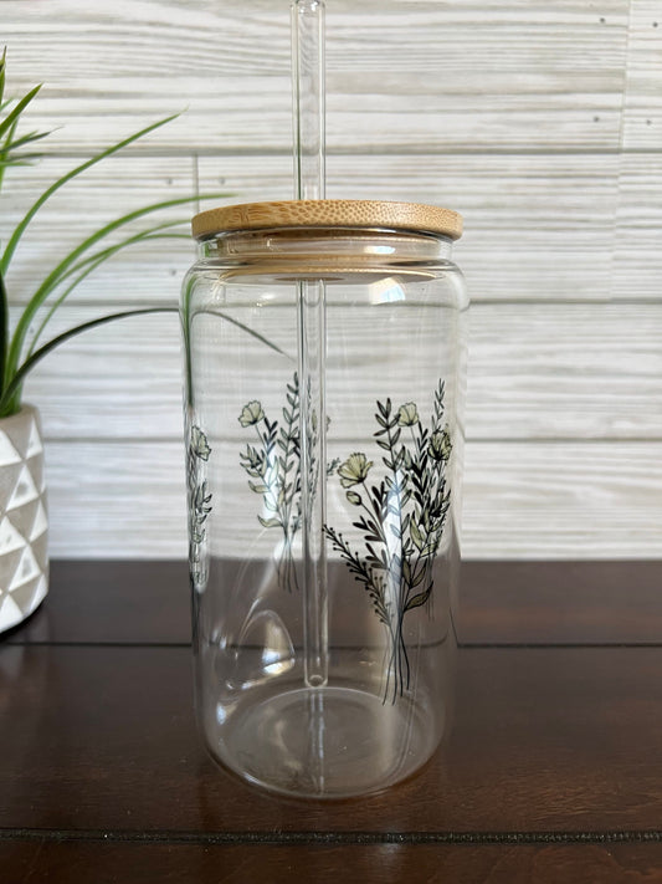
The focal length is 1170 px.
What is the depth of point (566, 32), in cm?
39.7
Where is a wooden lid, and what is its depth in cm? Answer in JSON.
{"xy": [328, 216], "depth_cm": 27.3}
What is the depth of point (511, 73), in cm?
39.9
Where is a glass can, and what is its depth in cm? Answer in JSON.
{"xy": [326, 489], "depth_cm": 32.8}
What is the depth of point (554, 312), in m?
0.420
